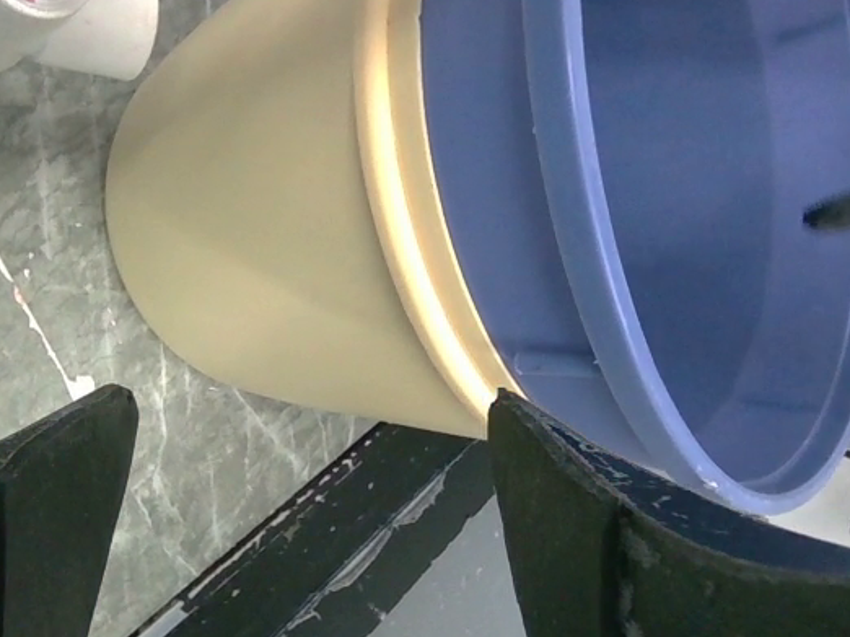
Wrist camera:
From the wrist camera, does the large container at (474, 158) show up left or right of the gripper?
Answer:
right
What's the along-axis gap between the gripper tips and the large container at (474, 158) (centimeters)?
Answer:
5.2cm
